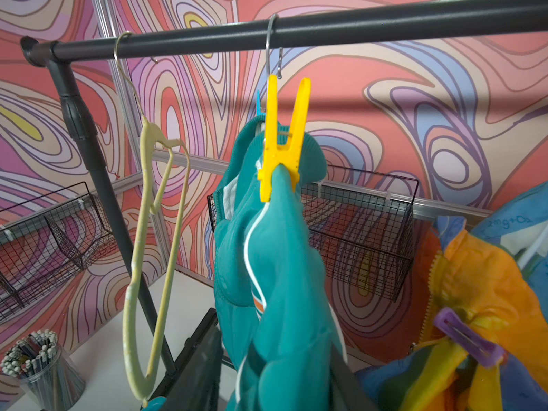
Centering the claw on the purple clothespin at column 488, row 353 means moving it one hundred thirteen millimetres right and twenty-six millimetres down.
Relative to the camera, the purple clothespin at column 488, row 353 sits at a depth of one hundred seventeen millimetres.
